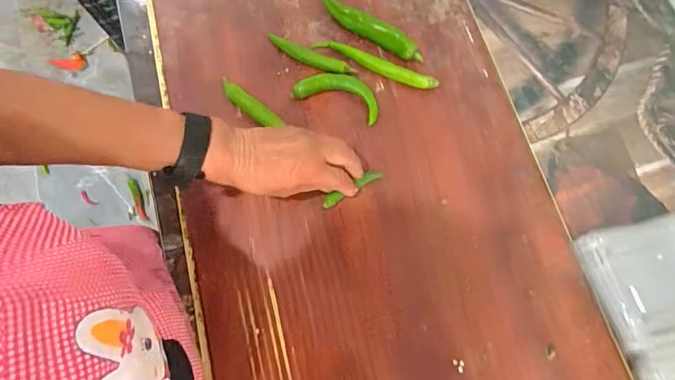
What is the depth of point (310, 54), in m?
0.50
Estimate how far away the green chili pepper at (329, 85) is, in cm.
50.3
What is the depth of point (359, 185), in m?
0.46
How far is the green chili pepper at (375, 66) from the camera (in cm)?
50.6
